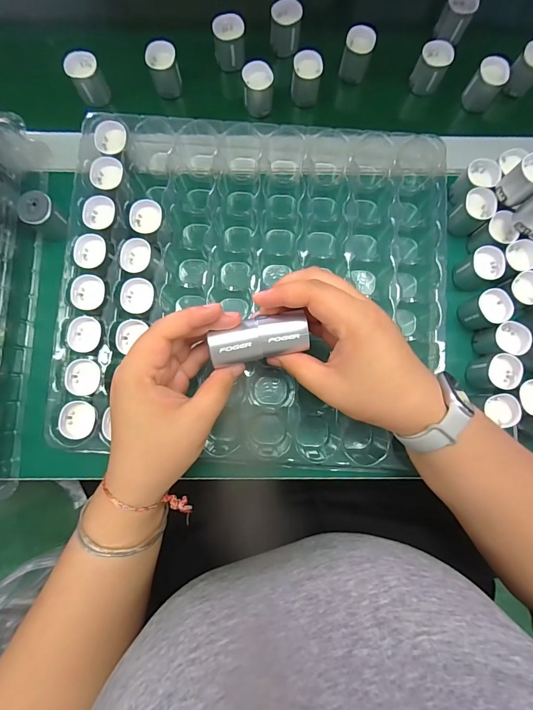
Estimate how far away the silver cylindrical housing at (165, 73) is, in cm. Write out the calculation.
Edge pixels: (156, 40), (169, 100)
True size ≈ 6.1 cm
Apparent size = √((169 - 156)² + (100 - 40)²) = 61 px
Focal length ≈ 360 px
Depth = focal length · true size / apparent size = 360 · 6.1 / 61 = 36.0 cm
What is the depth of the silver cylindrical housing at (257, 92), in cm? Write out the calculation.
Edge pixels: (256, 60), (261, 118)
True size ≈ 5.9 cm
Apparent size = √((261 - 256)² + (118 - 60)²) = 58 px
Depth = focal length · true size / apparent size = 360 · 5.9 / 58 = 36.6 cm
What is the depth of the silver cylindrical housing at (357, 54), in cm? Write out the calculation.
Edge pixels: (364, 24), (350, 84)
True size ≈ 6.3 cm
Apparent size = √((364 - 350)² + (84 - 24)²) = 62 px
Depth = focal length · true size / apparent size = 360 · 6.3 / 62 = 36.6 cm
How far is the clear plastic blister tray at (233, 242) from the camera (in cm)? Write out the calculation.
Edge pixels: (58, 299), (445, 299)
True size ≈ 35.8 cm
Apparent size = 445 - 58 = 387 px
Depth = focal length · true size / apparent size = 360 · 35.8 / 387 = 33.3 cm
